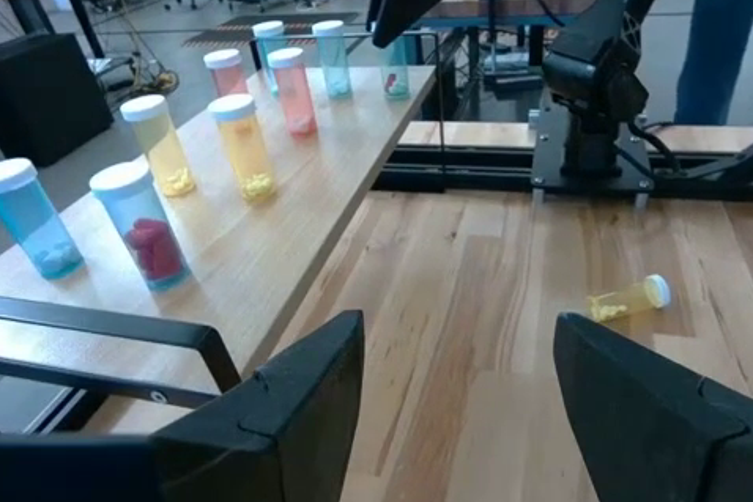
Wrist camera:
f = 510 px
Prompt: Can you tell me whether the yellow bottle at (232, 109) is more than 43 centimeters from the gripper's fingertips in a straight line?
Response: no

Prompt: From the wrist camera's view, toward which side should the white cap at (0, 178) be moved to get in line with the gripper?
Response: right

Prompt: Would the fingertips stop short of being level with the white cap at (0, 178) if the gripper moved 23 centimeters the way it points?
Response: no

